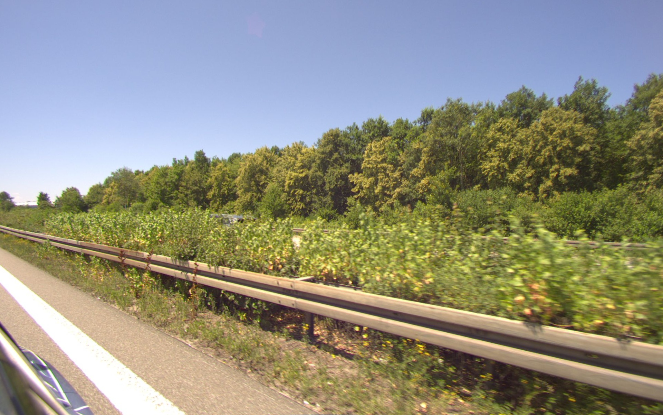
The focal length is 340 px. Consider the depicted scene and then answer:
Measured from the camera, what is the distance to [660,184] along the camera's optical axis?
91.3ft

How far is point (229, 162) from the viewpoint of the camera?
238ft

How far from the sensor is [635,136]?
1351 inches

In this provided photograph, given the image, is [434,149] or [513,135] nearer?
[513,135]

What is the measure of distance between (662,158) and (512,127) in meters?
12.0

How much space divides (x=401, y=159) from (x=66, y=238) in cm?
3685

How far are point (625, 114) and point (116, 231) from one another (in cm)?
4746

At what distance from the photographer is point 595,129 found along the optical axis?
3429cm

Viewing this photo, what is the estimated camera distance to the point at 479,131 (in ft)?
122

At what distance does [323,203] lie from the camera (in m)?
49.4

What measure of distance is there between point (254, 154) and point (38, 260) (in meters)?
61.7

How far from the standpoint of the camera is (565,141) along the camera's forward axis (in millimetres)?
30420

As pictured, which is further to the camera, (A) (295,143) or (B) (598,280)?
(A) (295,143)

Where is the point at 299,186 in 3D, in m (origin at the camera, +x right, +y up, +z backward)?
(-3.99, 2.87, -52.03)

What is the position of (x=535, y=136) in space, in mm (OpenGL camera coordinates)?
(19324, 6232, -31801)

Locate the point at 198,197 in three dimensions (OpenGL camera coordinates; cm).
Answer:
(-2803, 189, -7570)

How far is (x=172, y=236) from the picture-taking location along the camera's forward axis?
6670 millimetres

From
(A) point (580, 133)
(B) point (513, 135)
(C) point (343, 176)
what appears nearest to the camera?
(A) point (580, 133)

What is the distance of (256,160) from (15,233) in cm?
4506

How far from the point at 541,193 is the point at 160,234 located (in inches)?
1420

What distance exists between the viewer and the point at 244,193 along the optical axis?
59690mm

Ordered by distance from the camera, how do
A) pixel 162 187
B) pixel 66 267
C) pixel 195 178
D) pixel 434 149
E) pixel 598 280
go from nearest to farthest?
1. pixel 598 280
2. pixel 66 267
3. pixel 434 149
4. pixel 162 187
5. pixel 195 178

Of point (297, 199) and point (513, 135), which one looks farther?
point (297, 199)
